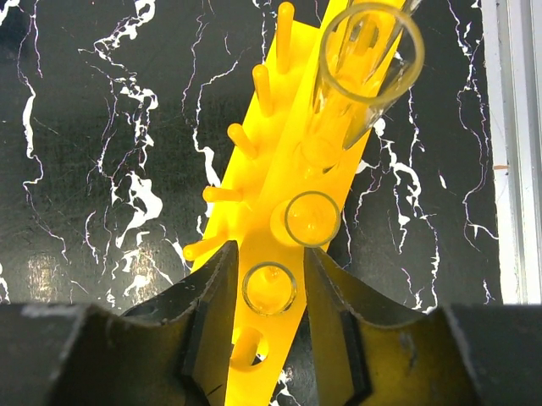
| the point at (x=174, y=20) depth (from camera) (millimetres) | 251 |
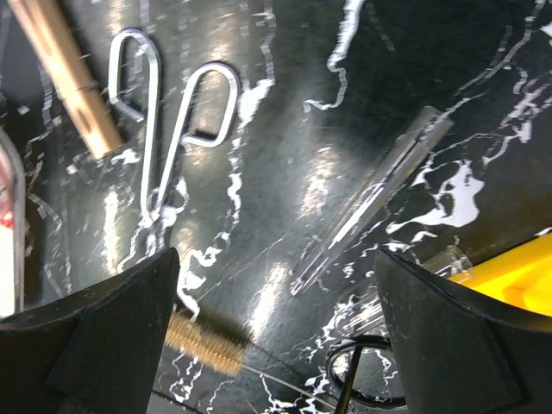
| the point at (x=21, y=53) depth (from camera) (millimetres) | 210 |
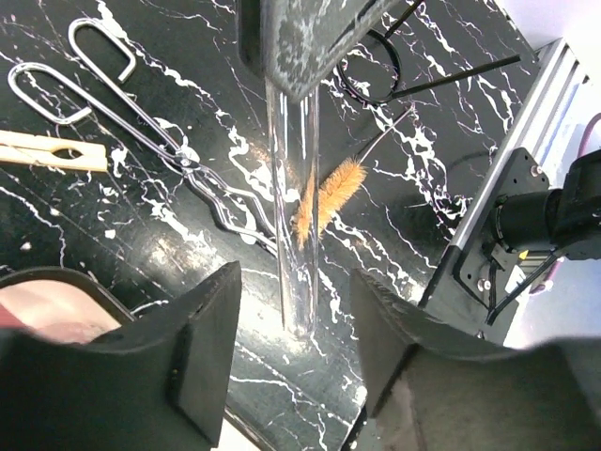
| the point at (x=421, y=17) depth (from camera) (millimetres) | 405 |
